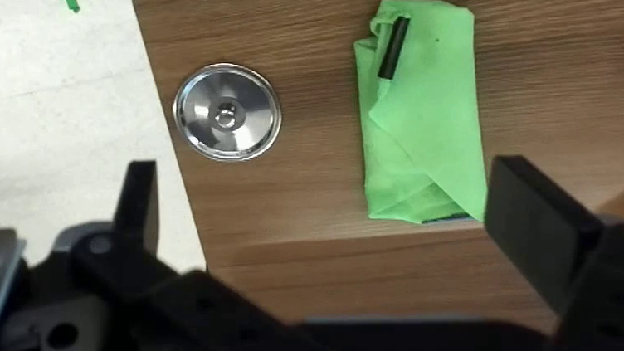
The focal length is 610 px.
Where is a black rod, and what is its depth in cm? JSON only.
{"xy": [392, 47], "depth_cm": 49.3}
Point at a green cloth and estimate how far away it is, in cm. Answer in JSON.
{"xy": [431, 121], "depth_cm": 52.1}
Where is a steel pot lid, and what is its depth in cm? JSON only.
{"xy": [226, 112], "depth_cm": 56.8}
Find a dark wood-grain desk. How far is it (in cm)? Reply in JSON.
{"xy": [305, 13], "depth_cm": 52.2}
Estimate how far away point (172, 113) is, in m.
0.58
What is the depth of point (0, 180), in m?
1.64
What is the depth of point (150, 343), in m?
0.09
